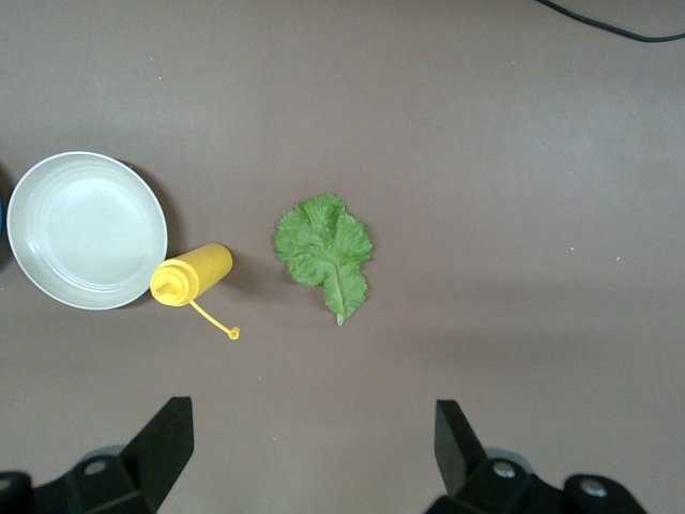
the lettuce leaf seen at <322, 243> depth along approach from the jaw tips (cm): 37
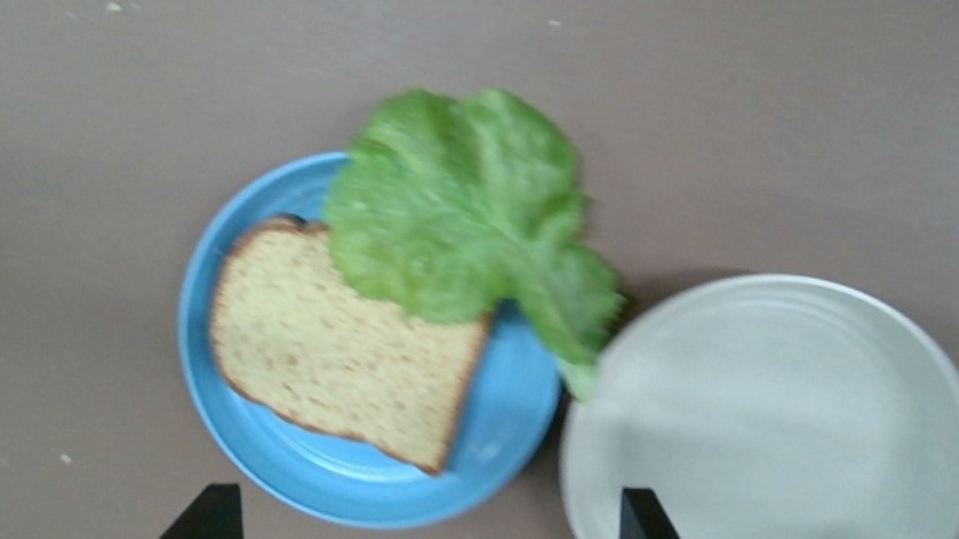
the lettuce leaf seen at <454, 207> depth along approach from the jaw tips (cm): 15
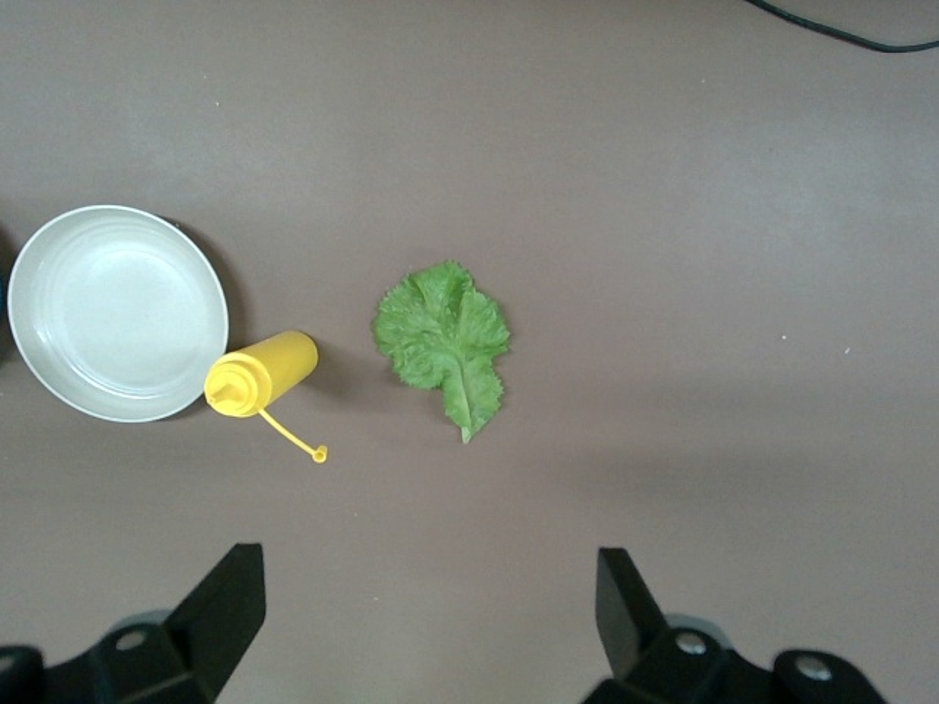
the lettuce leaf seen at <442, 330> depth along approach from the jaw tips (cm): 37
